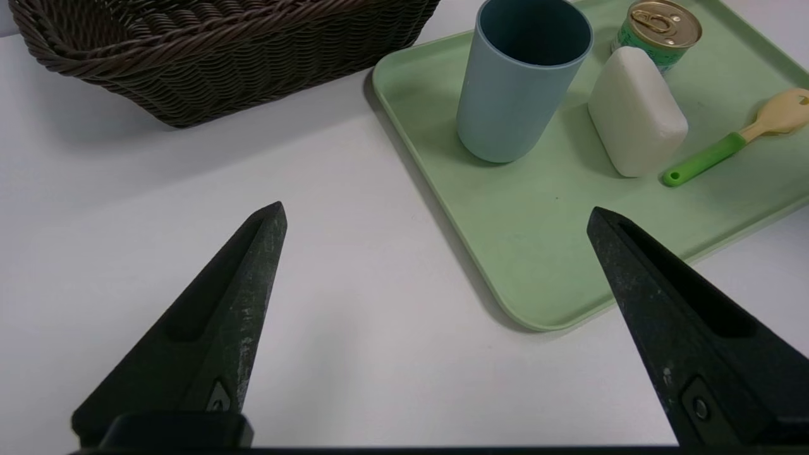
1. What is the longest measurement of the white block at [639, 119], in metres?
0.089 metres
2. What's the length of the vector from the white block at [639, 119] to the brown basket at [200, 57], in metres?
0.295 metres
